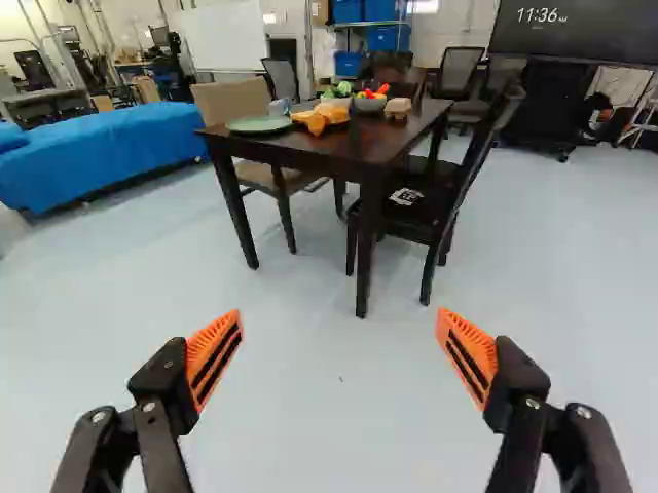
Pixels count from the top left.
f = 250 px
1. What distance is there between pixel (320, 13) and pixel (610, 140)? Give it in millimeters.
approx 4092 millimeters
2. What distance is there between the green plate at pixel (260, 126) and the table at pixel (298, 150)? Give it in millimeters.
approx 320 millimeters
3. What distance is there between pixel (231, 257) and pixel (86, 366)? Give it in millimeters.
approx 765 millimeters
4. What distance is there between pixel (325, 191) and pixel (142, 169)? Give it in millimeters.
approx 1608 millimeters
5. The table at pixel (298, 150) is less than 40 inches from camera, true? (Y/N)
Y
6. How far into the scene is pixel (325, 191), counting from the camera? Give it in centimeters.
214.1 centimeters from the camera.
